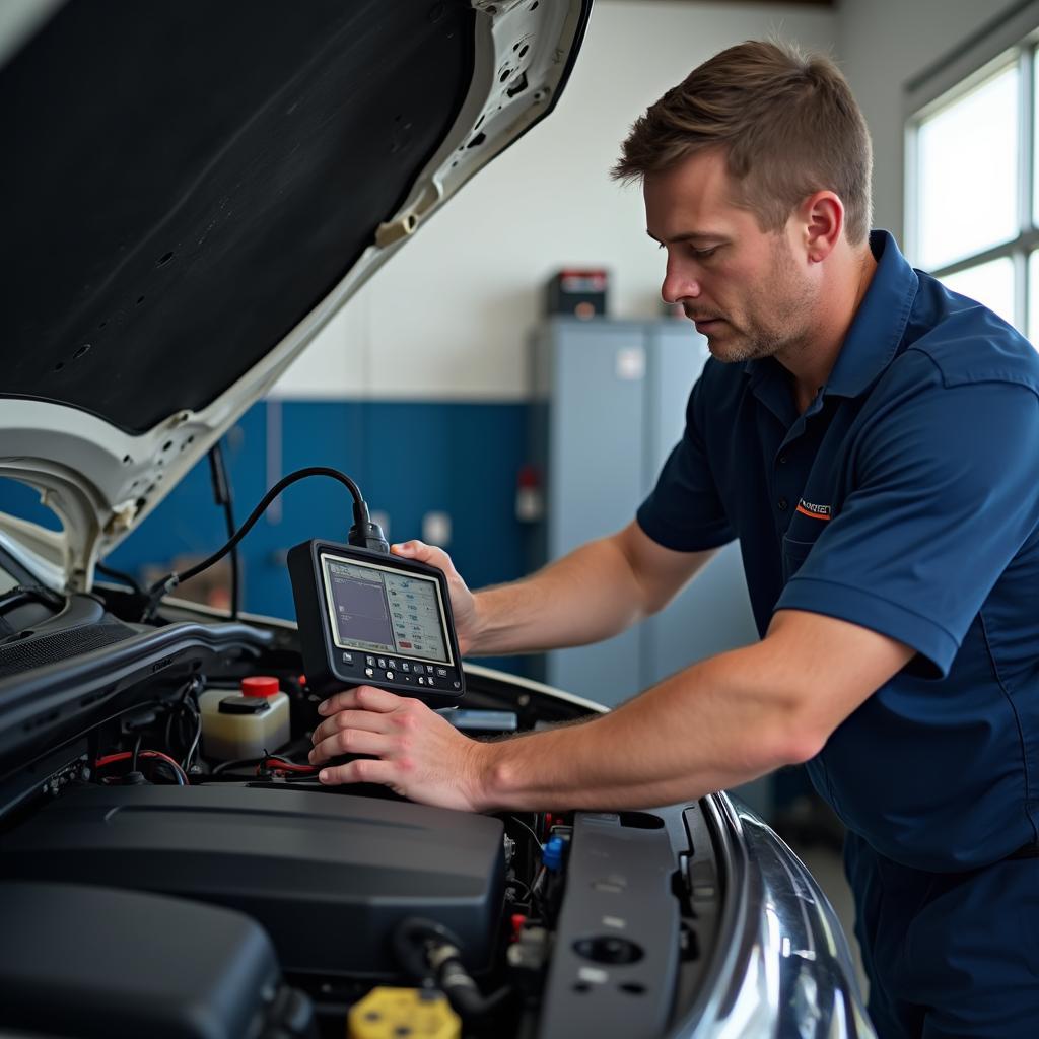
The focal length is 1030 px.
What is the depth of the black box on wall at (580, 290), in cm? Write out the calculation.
Opposite edges: (543, 293), (609, 293)
Real span ≈ 27.7 cm
Span in the image = 609 - 543 = 66 px
Depth = focal length * real span / span in the image = 1030 * 27.7 / 66 = 432.3 cm
